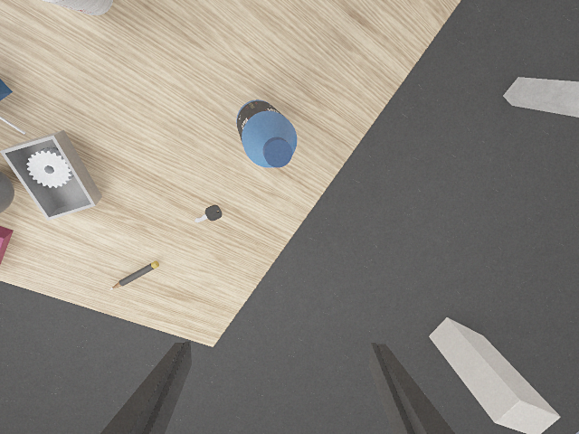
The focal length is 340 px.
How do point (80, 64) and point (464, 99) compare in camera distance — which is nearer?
point (80, 64)

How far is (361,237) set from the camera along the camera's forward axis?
1695 mm

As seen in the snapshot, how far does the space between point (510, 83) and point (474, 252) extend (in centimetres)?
89.2

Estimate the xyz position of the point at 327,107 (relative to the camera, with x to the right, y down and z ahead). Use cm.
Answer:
(5.9, -17.2, 52.8)

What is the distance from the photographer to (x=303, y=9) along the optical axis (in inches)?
18.25

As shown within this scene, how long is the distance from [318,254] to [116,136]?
1302 millimetres

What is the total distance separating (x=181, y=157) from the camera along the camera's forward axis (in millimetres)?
516

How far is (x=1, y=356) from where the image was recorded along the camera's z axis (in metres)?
1.574

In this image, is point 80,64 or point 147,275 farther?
point 147,275

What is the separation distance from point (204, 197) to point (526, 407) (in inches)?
75.38

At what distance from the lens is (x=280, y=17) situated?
0.462 metres

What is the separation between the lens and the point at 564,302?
226.4cm

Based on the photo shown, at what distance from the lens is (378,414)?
7.848 feet

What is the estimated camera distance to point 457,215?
1759mm

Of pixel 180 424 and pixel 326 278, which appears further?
pixel 180 424

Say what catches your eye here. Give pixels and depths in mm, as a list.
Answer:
- marker (137, 274): 575 mm
- key (211, 213): 562 mm
- gear (45, 169): 467 mm
- bottle (266, 134): 370 mm
- tray (52, 195): 500 mm

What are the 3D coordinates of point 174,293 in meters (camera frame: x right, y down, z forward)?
(-0.212, 0.140, 0.619)

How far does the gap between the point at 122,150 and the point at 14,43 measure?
0.555ft
